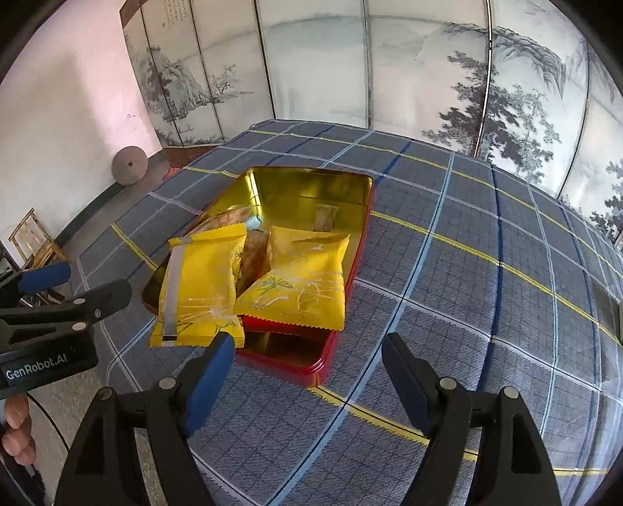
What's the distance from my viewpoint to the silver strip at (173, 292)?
15.4 centimetres
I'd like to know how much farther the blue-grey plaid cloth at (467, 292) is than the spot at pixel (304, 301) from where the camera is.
5.2 centimetres
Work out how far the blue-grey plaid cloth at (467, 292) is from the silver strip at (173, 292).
26.8 centimetres
